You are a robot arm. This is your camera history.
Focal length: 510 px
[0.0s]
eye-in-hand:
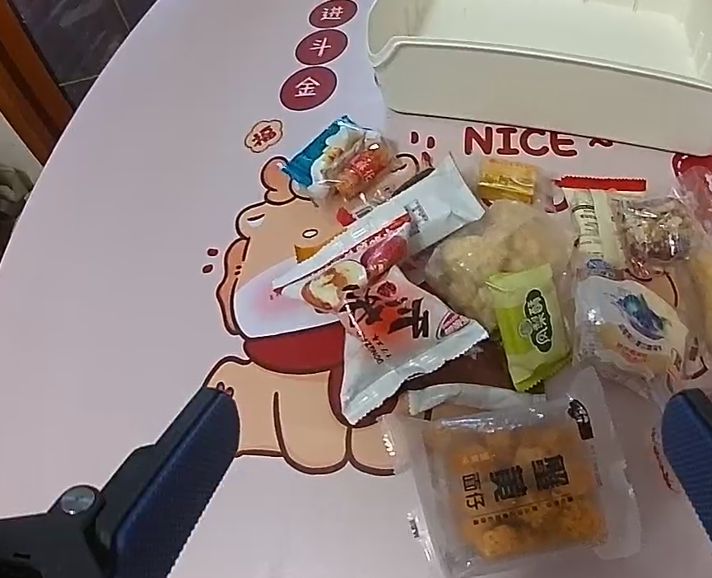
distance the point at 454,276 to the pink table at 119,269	27.3 cm
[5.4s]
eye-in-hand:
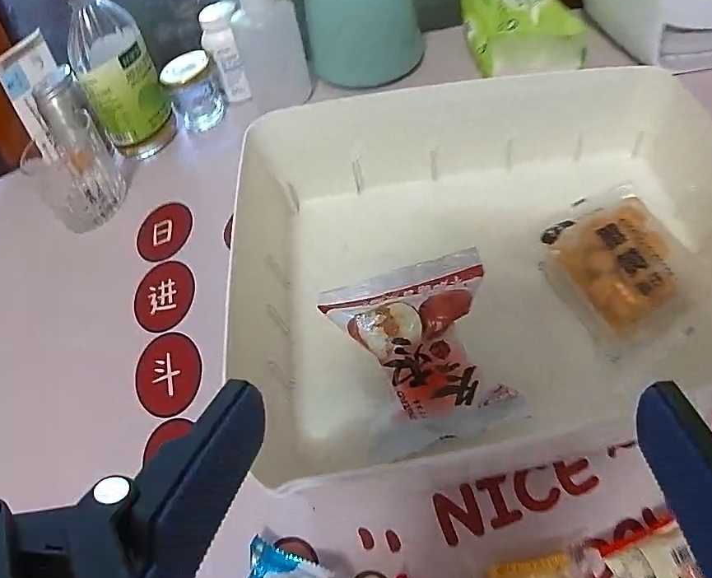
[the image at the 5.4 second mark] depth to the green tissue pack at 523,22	39.1 cm
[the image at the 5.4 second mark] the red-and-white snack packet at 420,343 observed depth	25.5 cm
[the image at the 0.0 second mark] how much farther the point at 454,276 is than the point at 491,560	9.2 cm
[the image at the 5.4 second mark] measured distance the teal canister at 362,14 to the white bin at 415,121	14.6 cm
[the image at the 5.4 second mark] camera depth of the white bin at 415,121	33.8 cm
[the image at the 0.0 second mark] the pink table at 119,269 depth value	39.3 cm
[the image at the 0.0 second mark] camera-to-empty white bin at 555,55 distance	30.3 cm
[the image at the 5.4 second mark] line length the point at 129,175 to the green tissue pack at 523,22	40.4 cm
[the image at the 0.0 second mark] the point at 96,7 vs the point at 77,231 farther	The point at 96,7
